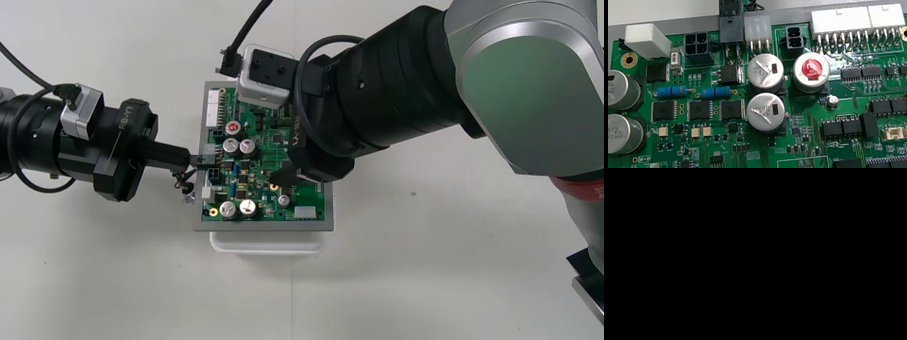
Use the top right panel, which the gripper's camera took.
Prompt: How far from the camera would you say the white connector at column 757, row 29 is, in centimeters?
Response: ~15 cm

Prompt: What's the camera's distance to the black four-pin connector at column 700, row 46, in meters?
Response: ~0.15 m

